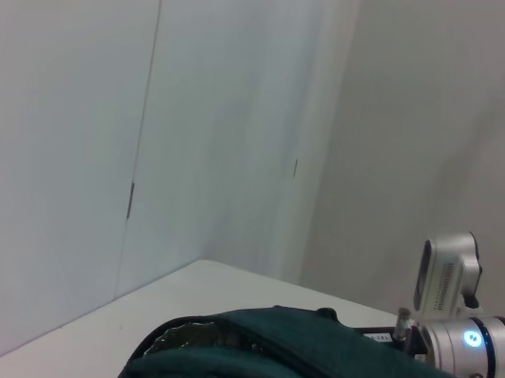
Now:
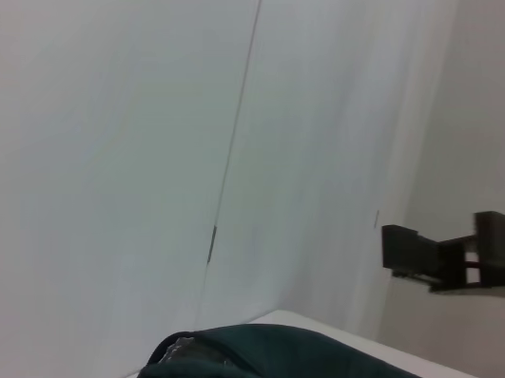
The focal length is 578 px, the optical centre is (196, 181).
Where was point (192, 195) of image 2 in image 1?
[106, 153]
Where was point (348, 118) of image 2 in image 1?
[263, 70]
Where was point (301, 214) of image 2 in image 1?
[219, 166]
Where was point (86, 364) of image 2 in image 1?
[4, 324]
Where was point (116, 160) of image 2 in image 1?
[22, 121]
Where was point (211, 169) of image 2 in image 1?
[125, 126]
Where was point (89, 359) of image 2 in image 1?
[7, 319]
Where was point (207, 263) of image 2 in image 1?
[126, 219]
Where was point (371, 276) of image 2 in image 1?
[291, 222]
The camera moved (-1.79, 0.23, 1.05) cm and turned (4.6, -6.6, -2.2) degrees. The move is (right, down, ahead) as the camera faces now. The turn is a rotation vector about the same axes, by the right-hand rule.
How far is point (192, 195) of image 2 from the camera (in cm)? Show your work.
Match in image 1: (106, 153)
Lens distortion: small
Corrected for the turn = (106, 153) rotated by (-4.6, 6.6, 2.2) degrees = (174, 197)
Shift in x = 174 - 192 = -18 px
Pixels from centre = 174 - 196 = -22 px
Depth = (focal length * move right - pixels from centre * move ahead) / shift = (578 * (-1.79) - (-22) * 1.05) / (-18) = (-1034.62 - (-23.1)) / (-18) = -1011.52 / (-18) = 56.2 cm
